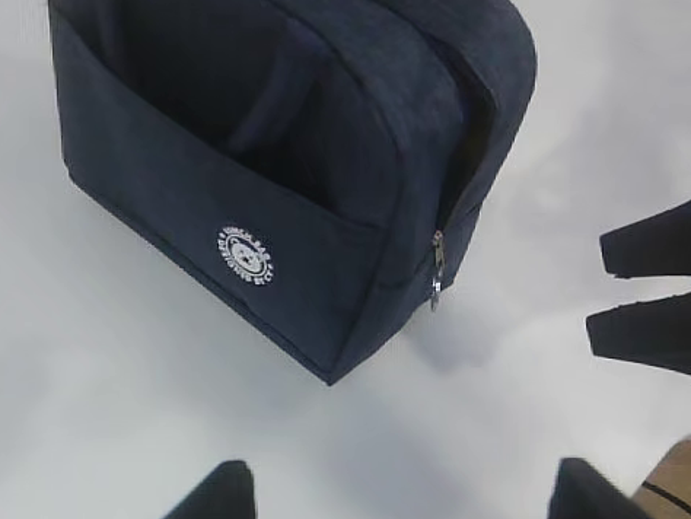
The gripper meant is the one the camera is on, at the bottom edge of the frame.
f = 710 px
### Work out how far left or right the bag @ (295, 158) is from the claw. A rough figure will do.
Left by 43 mm.

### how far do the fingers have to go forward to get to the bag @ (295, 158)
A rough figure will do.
208 mm.

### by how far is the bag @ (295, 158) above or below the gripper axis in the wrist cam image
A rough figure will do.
Up by 28 mm.

